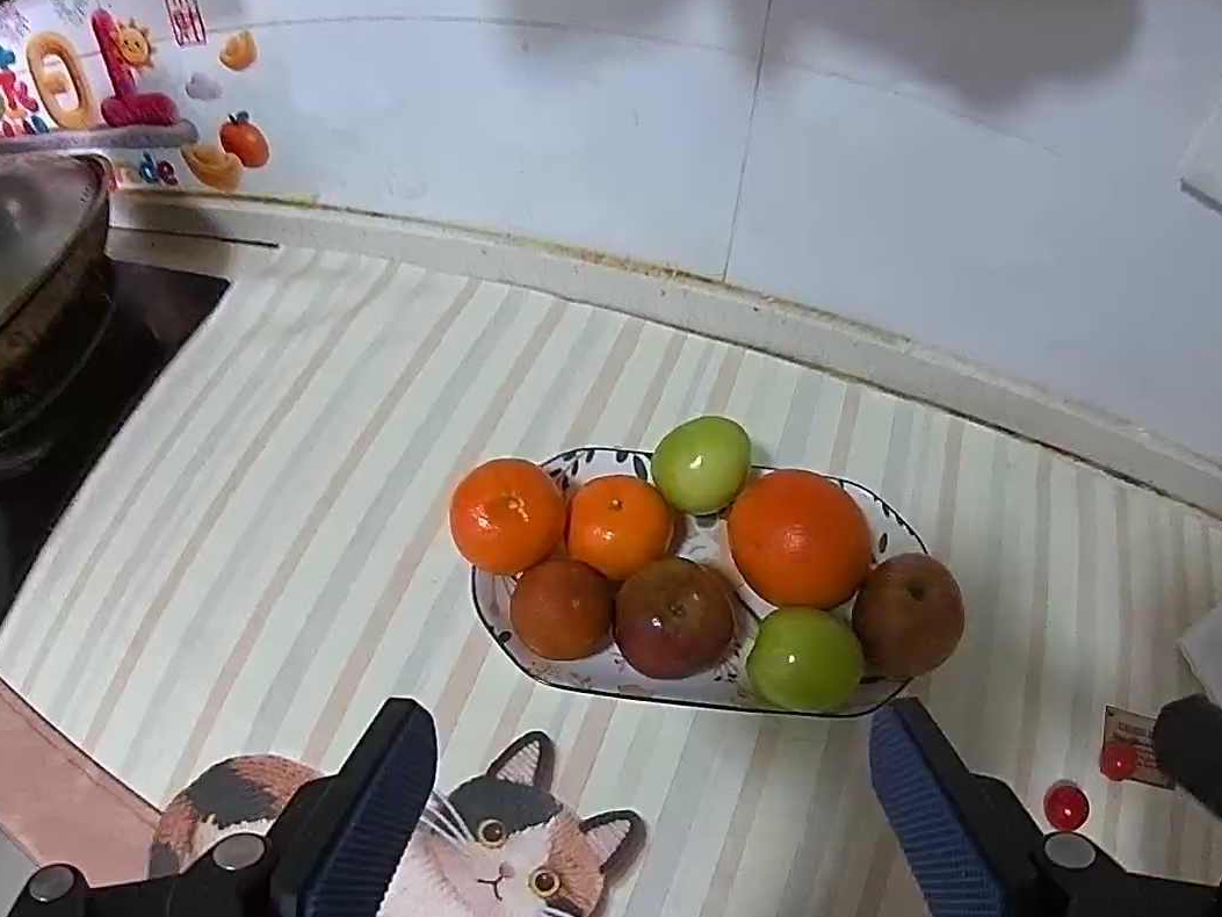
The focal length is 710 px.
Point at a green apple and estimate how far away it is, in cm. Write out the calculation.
Location: (808, 657)
Opposite edges: (788, 709), (825, 611)
Size in pixels = √((825 - 788)² + (709 - 611)²) = 105 px
Actual size ≈ 5.4 cm
Distance from the camera = focal length · actual size / size in pixels = 710 · 5.4 / 105 = 36.5 cm
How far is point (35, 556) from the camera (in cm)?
40.7
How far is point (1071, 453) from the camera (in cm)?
50.7
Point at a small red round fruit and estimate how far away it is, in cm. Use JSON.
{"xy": [1065, 809], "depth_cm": 35.2}
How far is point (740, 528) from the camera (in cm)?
39.1
